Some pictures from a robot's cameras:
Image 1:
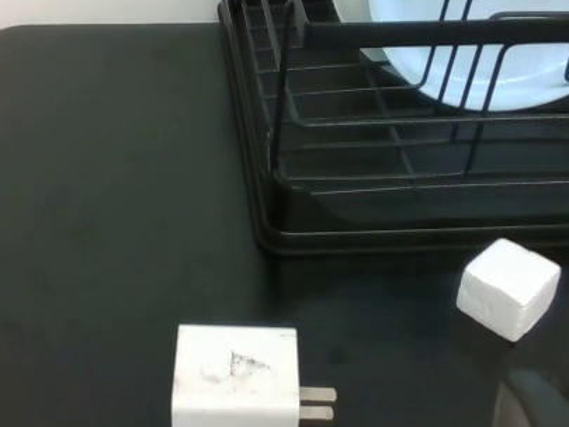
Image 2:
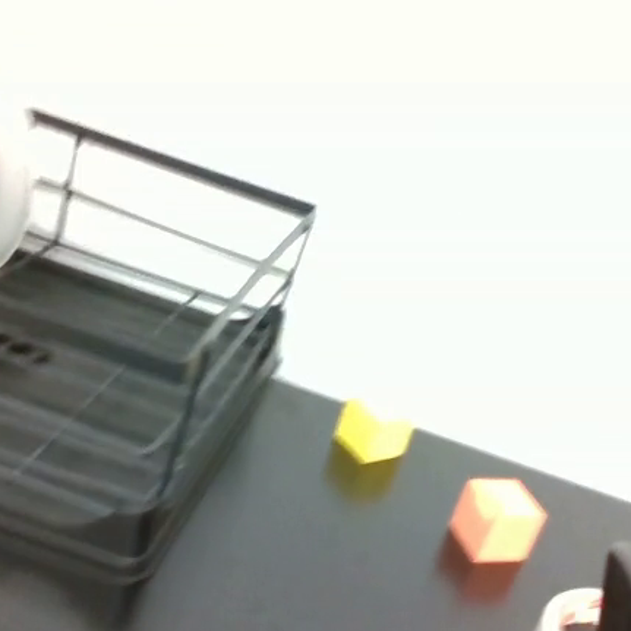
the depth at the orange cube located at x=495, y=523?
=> Around 55.8cm.
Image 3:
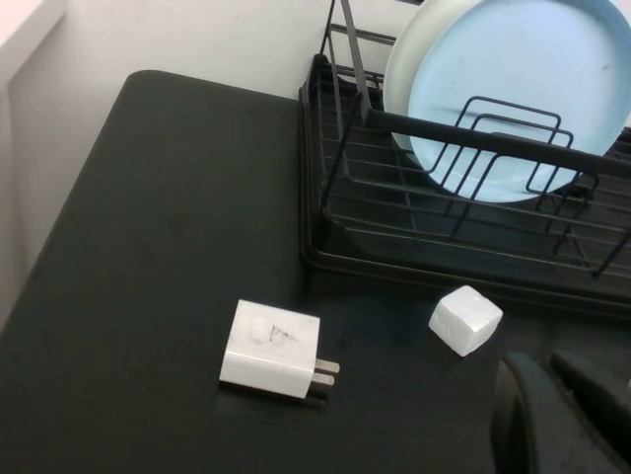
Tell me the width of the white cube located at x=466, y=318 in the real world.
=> Around 4.5cm.
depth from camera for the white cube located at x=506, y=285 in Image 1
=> Around 41.7cm.
